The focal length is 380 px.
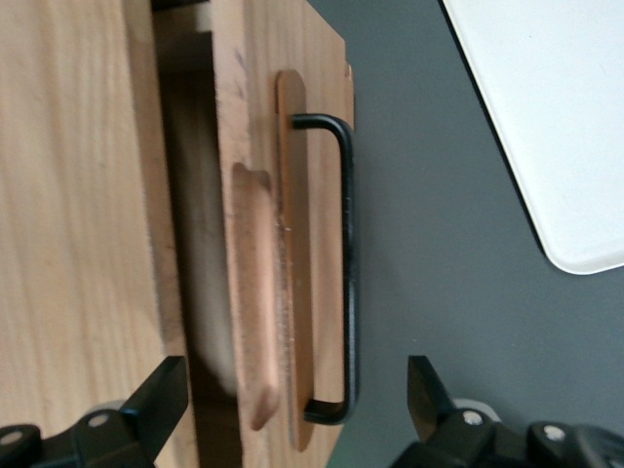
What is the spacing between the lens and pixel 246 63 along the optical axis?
0.164 m

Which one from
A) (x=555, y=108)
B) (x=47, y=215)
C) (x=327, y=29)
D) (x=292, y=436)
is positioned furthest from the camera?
(x=555, y=108)

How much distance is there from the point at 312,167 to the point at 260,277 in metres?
0.082

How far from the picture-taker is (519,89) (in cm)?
38.3

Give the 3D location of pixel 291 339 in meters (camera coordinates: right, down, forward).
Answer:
(-0.014, 0.056, 0.201)

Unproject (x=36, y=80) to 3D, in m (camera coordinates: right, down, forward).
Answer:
(-0.112, -0.062, 0.148)

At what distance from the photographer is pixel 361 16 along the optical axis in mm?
423

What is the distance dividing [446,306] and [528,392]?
0.452 ft

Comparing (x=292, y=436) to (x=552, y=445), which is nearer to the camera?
(x=552, y=445)

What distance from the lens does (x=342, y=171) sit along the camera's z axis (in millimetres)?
201

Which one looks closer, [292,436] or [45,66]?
[45,66]

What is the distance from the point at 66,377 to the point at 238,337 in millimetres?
88

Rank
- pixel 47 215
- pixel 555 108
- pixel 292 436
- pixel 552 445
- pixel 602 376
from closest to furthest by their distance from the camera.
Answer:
pixel 552 445
pixel 47 215
pixel 292 436
pixel 555 108
pixel 602 376

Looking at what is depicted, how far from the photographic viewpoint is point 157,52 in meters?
0.217

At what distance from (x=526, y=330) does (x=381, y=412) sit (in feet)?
0.729

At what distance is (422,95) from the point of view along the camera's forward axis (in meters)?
0.418

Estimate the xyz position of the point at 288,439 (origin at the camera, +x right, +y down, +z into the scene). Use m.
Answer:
(-0.016, 0.116, 0.212)

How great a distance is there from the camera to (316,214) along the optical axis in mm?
241

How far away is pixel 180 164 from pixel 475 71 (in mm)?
314

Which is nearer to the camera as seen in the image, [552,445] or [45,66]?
[552,445]

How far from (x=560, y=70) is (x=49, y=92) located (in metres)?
0.424

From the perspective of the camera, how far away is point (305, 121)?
0.199m

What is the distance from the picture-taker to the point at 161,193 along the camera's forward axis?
14.8 centimetres
